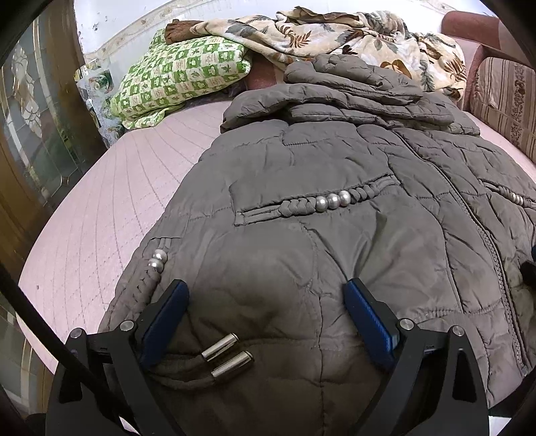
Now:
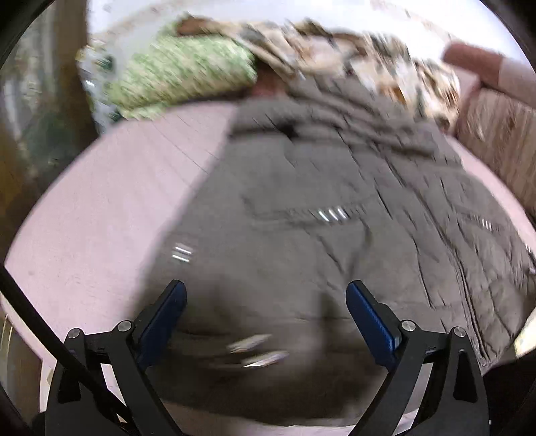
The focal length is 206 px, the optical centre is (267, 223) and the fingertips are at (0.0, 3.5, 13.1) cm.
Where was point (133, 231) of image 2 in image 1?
[125, 239]
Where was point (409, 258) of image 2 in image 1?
[434, 244]
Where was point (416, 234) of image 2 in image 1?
[441, 214]
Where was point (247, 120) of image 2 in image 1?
[236, 108]
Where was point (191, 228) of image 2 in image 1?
[169, 231]
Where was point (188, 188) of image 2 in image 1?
[178, 187]
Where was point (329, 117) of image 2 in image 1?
[326, 93]
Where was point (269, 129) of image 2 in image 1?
[265, 116]
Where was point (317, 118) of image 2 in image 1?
[313, 96]
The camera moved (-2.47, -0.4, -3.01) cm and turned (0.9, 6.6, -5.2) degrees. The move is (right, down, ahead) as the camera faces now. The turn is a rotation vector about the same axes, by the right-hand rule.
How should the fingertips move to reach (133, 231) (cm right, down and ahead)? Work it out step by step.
Match in image 1: (125, 239)
Lens distortion: too large to triangulate
Depth ≈ 19.5 cm
Right of the camera ≈ -14.8 cm
Down from the camera ≈ 0.9 cm
Offset = (right, down, depth) − fingertips = (-14.8, 0.9, 19.5) − (0.0, 3.5, 13.1) = (-14.8, -2.6, 6.4) cm
Between the fingers? no
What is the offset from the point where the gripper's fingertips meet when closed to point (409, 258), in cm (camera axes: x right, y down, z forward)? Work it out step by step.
Match in image 1: (434, 244)
Lens distortion: too large to triangulate
Depth ≈ 13.6 cm
Right of the camera ≈ 11.5 cm
Down from the camera ≈ 2.8 cm
Offset = (right, down, depth) − fingertips = (11.5, 2.8, 13.6) − (0.0, 3.5, 13.1) = (11.5, -0.7, 0.5) cm
Between the fingers? no
